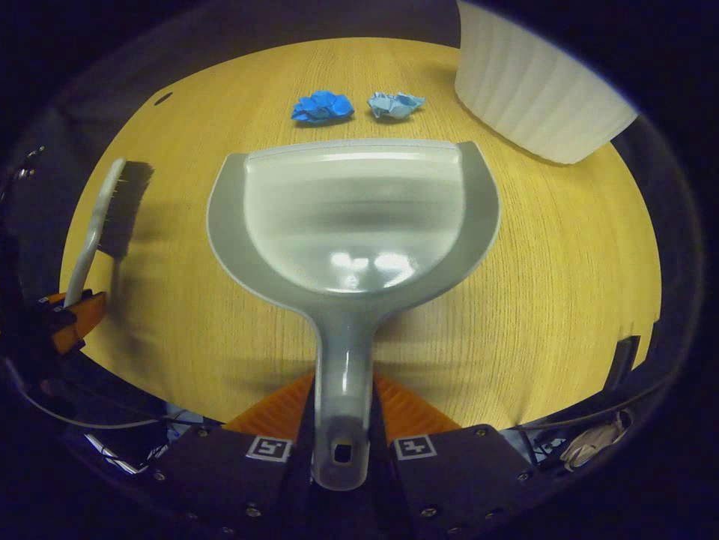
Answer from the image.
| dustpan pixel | 353,217 |
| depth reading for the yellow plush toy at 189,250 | Not in frame. |
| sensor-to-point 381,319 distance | 0.12 m. |
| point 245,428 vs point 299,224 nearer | Point 245,428. |
